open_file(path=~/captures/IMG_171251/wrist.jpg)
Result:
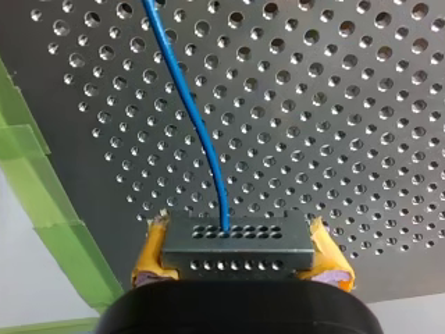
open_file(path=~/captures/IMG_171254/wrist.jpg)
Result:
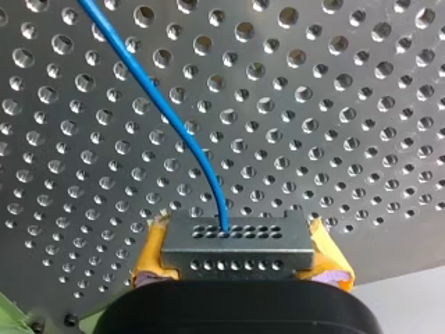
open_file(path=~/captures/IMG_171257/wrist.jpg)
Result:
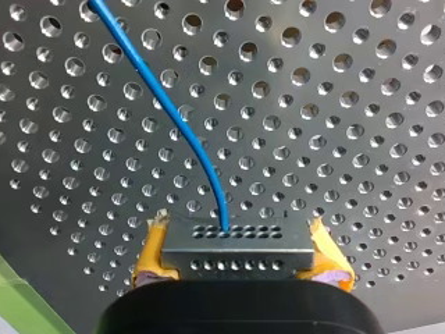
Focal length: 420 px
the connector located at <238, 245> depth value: 4.4 inches
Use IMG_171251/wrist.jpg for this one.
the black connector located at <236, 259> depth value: 4.4 inches
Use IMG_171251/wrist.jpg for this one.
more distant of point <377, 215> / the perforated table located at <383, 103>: Point <377, 215>
